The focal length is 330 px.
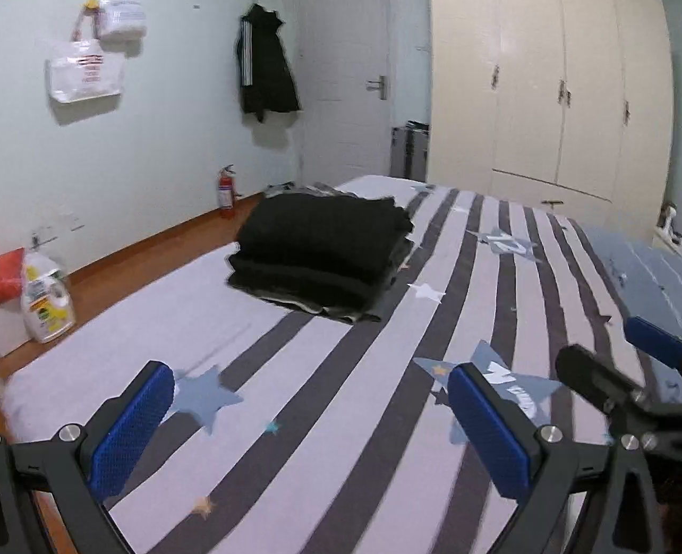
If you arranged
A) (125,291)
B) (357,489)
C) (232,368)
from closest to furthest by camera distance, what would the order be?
(357,489) → (232,368) → (125,291)

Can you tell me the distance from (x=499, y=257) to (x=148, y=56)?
6.102 feet

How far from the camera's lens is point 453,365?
393 mm

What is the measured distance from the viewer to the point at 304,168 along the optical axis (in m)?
2.657

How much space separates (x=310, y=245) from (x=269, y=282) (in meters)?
0.094

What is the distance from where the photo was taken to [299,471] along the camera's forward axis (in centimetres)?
26.2

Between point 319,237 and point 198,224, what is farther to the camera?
point 198,224

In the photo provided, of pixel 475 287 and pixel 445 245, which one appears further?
pixel 445 245

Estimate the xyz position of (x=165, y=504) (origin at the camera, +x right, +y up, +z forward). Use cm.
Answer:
(-14.9, -20.6, 20.9)

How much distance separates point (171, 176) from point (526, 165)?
78.78 inches

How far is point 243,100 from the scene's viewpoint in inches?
76.29

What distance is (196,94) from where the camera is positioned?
5.321 feet

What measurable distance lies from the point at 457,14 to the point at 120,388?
6.660ft

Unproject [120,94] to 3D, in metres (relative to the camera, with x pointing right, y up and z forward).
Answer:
(-1.089, 0.923, 1.186)

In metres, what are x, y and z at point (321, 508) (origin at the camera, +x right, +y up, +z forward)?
(-0.012, -0.198, 0.230)

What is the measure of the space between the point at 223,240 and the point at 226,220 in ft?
1.032

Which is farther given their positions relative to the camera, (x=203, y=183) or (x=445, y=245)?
(x=203, y=183)

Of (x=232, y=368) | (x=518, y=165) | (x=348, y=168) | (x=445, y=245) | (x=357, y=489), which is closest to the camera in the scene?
(x=357, y=489)

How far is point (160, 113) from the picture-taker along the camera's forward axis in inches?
57.04

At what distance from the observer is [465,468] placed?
10.33 inches

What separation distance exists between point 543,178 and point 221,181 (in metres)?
1.963

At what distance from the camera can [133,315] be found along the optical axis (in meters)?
0.444

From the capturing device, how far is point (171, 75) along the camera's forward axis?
4.629ft
